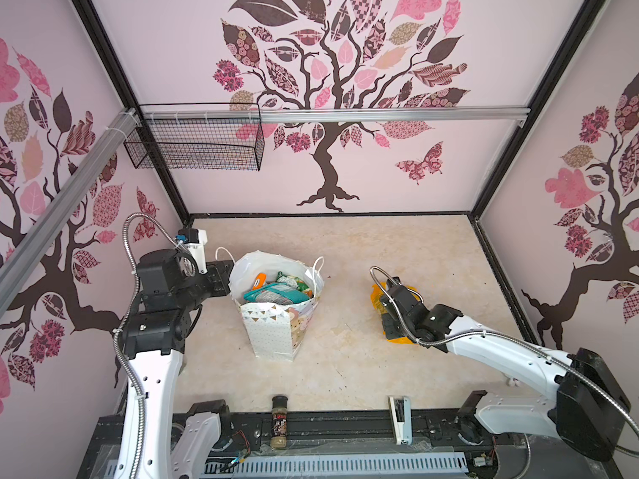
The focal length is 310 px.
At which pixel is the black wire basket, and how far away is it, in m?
(171, 143), 1.228 m
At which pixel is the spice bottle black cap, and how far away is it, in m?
(279, 416), 0.749 m
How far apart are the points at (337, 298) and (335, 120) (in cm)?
57.5
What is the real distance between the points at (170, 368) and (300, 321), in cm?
34.8
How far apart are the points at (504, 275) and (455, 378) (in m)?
0.474
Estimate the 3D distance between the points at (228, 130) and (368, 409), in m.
0.895
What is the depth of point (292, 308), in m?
0.697
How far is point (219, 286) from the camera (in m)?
0.606
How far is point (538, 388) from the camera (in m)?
0.466
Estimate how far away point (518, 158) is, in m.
1.038
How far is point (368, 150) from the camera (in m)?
1.071
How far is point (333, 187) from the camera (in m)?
1.187
